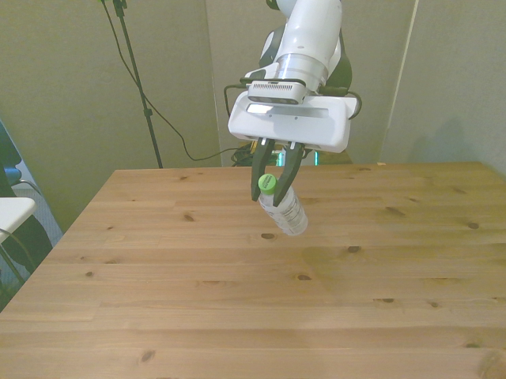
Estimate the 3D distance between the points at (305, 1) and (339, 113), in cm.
19.1
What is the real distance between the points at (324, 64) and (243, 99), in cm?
13.9
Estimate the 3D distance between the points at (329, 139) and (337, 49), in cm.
28.8
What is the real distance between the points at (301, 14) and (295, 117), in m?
0.159
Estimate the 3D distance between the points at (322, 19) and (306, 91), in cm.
11.3
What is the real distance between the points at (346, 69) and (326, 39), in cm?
11.8
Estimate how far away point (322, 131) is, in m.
0.440
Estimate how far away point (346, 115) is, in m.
0.442
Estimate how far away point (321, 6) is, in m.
0.468
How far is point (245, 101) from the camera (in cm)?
51.4
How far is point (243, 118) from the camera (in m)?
0.509
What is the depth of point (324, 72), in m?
0.476
